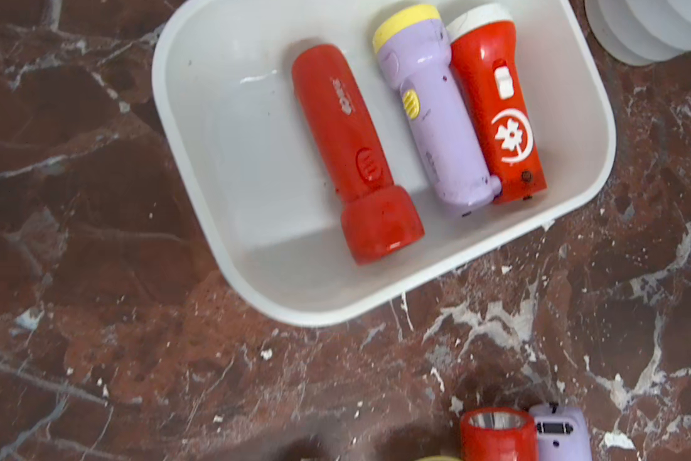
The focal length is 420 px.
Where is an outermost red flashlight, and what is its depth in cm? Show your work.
Location: (383, 226)
Endpoints: (303, 52), (392, 251)
Span in the image = sqrt((392 - 303)^2 + (251 - 52)^2) = 218 px
True span: about 12.0 cm
Depth = focal length * true span / span in the image = 420 * 12.0 / 218 = 23.1 cm
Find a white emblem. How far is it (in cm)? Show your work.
Location: (513, 134)
Endpoints: (506, 109), (519, 161)
Span in the image = sqrt((519 - 506)^2 + (161 - 109)^2) = 54 px
True span: about 3.3 cm
Depth = focal length * true span / span in the image = 420 * 3.3 / 54 = 25.7 cm
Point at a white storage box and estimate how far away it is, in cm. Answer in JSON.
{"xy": [232, 40], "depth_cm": 23.0}
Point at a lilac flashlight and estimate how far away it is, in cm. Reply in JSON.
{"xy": [412, 45], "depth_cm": 25.6}
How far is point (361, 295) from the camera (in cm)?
21.4
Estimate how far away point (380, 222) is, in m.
0.23
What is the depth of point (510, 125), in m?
0.28
